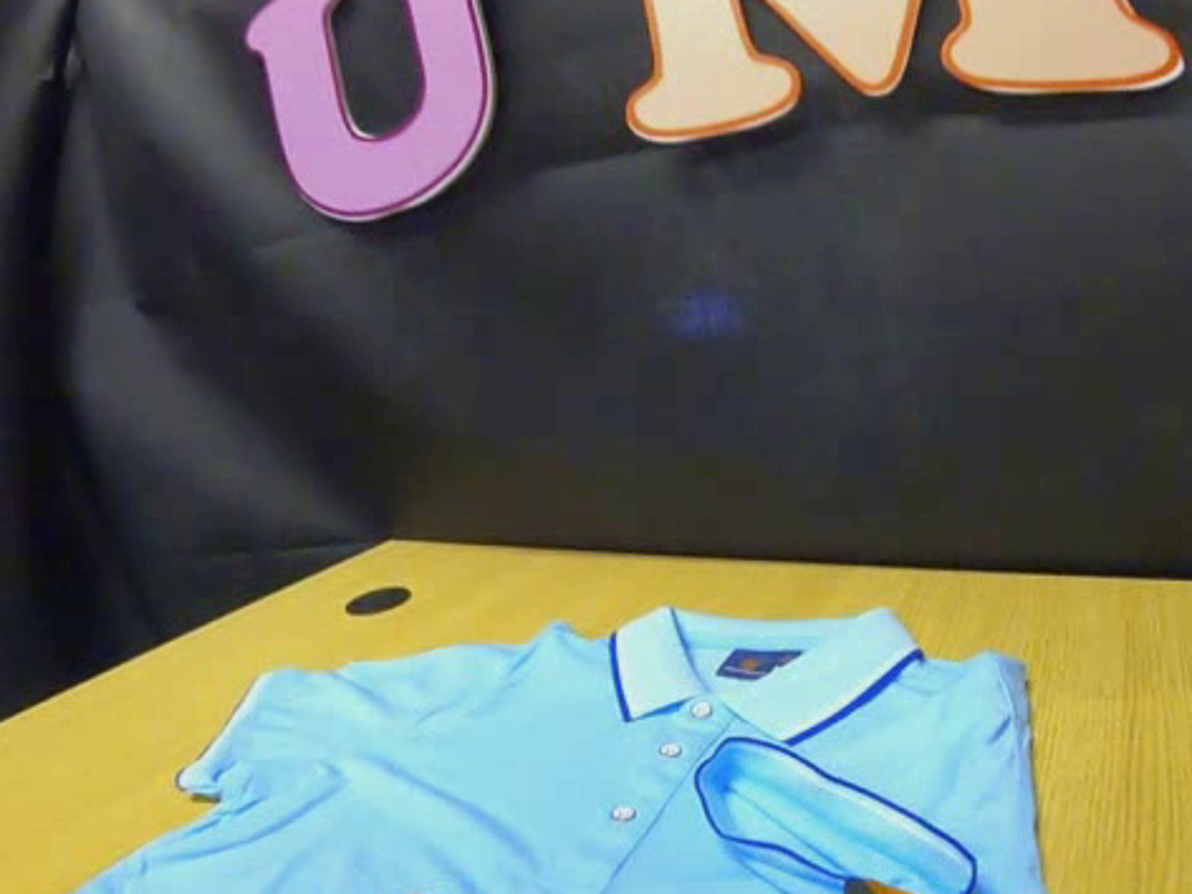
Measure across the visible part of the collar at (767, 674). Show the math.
Real size ≈ 14.9 cm
Opposite edges: (614, 673), (894, 676)
Apparent size = √((894 - 614)² + (676 - 673)²) = 280 px
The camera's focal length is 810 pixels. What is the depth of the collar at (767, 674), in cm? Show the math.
Distance = focal length · real size / apparent size = 810 · 14.9 / 280 = 43.1 cm
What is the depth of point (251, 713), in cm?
45.2
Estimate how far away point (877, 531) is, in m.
0.548
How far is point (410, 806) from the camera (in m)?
0.341
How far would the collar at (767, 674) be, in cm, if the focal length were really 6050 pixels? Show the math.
Distance = focal length · real size / apparent size = 6050 · 14.9 / 280 = 321.9 cm
